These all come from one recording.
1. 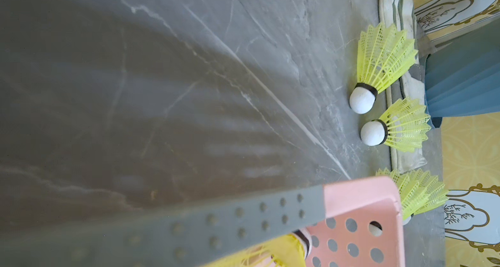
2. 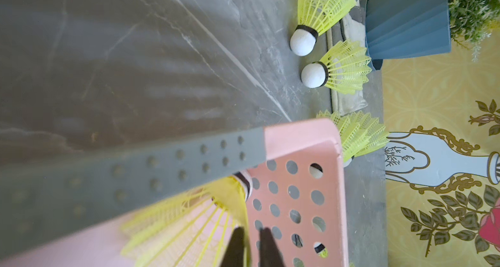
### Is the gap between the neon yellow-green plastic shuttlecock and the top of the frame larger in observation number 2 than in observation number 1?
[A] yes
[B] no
B

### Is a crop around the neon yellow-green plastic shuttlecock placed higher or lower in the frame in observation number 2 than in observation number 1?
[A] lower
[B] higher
B

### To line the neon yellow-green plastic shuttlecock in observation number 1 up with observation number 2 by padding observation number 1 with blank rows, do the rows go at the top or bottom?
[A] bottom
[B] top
A

